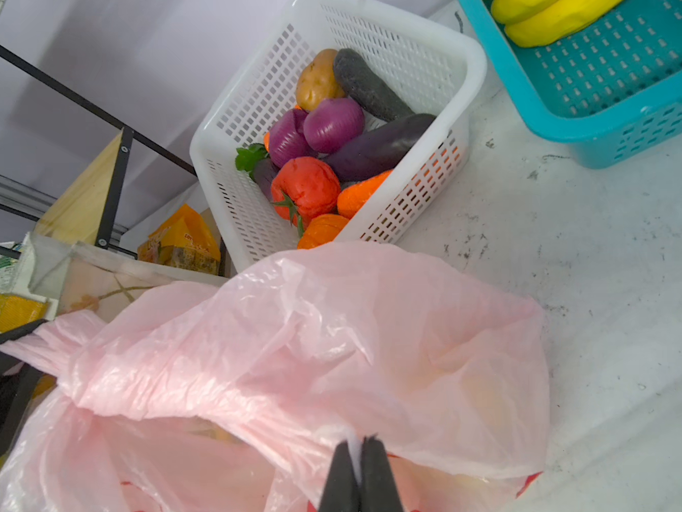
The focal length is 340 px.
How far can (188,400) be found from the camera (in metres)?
0.123

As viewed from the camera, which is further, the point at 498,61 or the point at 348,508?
the point at 498,61

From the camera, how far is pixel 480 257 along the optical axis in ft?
0.984

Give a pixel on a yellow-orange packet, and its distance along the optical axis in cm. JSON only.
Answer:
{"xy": [181, 242], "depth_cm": 48.7}

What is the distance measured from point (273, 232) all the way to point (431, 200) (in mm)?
187

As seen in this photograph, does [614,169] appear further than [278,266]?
Yes

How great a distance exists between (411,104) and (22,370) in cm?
38.5

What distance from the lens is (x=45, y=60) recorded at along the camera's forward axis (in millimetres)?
523

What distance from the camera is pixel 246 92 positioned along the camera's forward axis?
488mm

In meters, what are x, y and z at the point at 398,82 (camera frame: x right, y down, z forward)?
(0.064, -0.180, 0.381)

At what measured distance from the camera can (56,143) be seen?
2.146 ft

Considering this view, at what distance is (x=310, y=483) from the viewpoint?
0.099 m

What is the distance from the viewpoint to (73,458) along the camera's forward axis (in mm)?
134

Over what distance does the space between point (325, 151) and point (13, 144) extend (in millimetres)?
626

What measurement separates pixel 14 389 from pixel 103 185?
29.4cm

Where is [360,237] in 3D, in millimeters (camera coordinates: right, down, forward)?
(15, -13, 258)

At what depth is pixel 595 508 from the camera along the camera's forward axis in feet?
0.666
